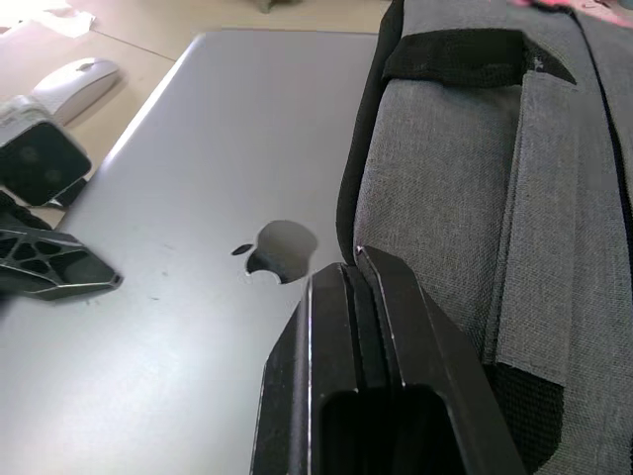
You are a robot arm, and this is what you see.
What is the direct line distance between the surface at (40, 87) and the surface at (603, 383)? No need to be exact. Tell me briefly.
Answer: 50 cm
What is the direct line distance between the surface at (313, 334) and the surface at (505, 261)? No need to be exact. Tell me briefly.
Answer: 6 cm
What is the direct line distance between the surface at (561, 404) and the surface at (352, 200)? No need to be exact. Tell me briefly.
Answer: 7 cm
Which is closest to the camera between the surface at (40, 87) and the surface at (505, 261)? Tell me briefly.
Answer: The surface at (505, 261), it seems.
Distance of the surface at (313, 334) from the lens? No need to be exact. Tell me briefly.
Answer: Maybe 6 cm.
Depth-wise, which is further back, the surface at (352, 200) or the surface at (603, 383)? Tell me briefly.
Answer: The surface at (352, 200), I'd say.
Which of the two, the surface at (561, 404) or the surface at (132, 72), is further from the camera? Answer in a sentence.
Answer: The surface at (132, 72) lies farther out.
